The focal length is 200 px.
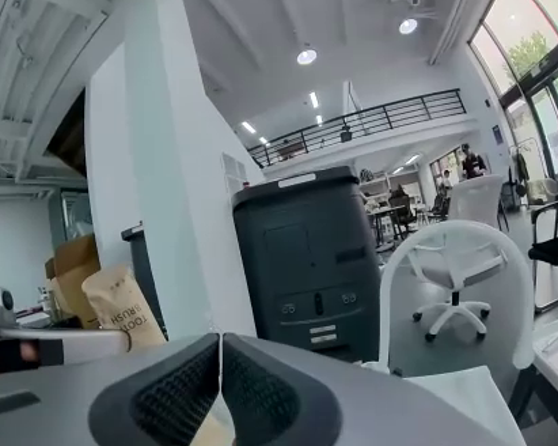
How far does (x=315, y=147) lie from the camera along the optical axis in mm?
5900

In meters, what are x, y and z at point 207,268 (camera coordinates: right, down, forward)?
(-0.186, 0.120, 0.508)

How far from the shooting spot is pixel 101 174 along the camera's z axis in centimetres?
101.8

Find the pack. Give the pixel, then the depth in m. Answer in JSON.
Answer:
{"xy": [124, 306], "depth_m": 0.134}

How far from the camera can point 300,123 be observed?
19.630 feet

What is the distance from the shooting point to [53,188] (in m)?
1.952

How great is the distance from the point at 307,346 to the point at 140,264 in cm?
94.7

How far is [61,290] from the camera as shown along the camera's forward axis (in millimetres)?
794

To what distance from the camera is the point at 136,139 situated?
0.526 metres

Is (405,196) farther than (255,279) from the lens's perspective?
Yes

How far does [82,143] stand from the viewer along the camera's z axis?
165.7 cm

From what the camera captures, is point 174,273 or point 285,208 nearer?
point 174,273

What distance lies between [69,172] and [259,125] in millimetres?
5163

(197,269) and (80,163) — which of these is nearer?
(197,269)

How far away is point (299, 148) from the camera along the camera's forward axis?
19.298 ft

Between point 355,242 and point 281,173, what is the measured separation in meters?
5.163

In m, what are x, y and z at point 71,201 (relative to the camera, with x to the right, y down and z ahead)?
(-1.980, -0.251, 1.354)

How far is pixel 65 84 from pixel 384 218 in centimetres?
562.0
